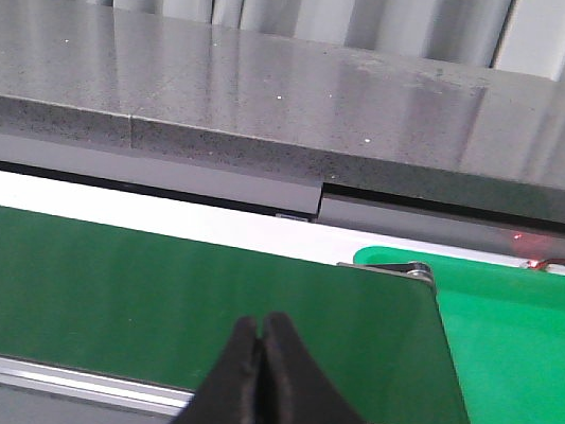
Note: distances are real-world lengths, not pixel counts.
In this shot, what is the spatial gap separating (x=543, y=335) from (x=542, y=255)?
0.146m

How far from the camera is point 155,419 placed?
0.301m

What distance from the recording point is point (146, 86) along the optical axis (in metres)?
0.668

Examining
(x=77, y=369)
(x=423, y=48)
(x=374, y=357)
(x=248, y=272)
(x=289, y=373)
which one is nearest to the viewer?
(x=289, y=373)

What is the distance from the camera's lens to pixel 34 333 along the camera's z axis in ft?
1.008

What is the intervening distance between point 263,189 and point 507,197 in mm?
266

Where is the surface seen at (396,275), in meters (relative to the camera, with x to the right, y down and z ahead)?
(0.091, 0.050, 0.421)

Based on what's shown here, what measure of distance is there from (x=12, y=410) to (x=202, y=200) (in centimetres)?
33.8

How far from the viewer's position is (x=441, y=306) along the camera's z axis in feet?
1.670

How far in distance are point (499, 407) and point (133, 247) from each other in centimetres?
30.5

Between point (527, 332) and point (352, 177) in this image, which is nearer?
point (527, 332)

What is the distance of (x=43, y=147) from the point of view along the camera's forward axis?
0.589m

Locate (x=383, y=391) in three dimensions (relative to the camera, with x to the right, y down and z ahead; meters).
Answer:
(0.059, 0.106, 0.311)

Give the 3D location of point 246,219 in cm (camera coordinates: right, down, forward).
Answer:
(-4.2, 0.9, 59.9)

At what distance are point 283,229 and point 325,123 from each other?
152 millimetres

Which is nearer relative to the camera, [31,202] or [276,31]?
[31,202]

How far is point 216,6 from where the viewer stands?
3.657ft

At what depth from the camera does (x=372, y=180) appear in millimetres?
583

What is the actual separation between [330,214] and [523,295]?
21.6 cm

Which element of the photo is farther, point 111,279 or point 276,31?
point 276,31

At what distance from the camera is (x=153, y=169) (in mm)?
594

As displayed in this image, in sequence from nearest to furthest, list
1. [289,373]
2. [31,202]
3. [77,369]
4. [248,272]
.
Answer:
[289,373] → [77,369] → [248,272] → [31,202]

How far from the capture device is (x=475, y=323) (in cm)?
49.6
